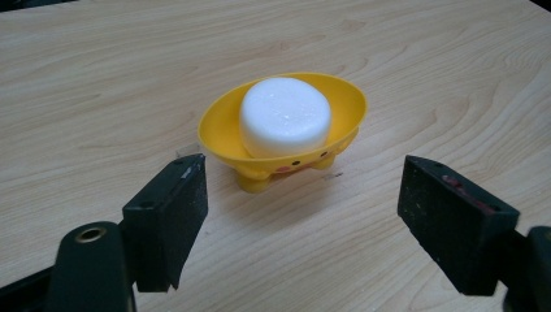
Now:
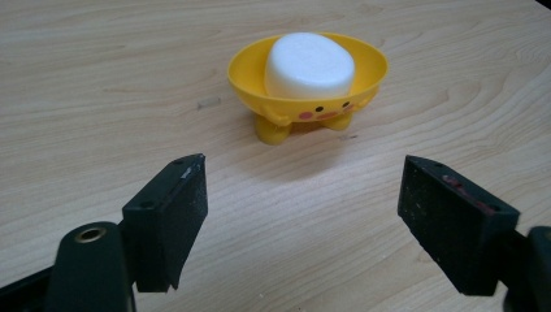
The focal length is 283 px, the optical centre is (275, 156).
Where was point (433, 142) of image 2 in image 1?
hidden
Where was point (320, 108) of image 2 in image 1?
[297, 162]
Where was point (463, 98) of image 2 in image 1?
[451, 117]
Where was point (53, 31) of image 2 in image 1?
[26, 86]
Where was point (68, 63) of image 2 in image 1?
[42, 120]
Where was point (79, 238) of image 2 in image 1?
on the gripper
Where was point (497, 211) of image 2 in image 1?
on the gripper
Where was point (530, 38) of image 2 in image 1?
[519, 41]
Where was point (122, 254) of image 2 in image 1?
on the gripper
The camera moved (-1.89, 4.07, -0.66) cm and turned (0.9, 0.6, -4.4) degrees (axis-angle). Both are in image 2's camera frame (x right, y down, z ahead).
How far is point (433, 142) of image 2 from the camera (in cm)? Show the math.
In image 1: hidden, so can't triangulate
Estimated depth: about 25.7 cm
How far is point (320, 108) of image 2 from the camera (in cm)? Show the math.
In image 1: (297, 162)
Lens distortion: small
Without the rotation = (297, 162) rotated by (-0.9, -0.6, 4.4) degrees = (293, 168)
Shift in y = 168 - 108 = 60 px
Pixels from centre = 168 - 156 = 12 px
Depth = (focal length * move down - pixels from centre * move ahead) / shift = (283 * 4.07 - 12 * (-0.66)) / 60 = (1151.81 - (-7.92)) / 60 = 1159.73 / 60 = 19.3 cm
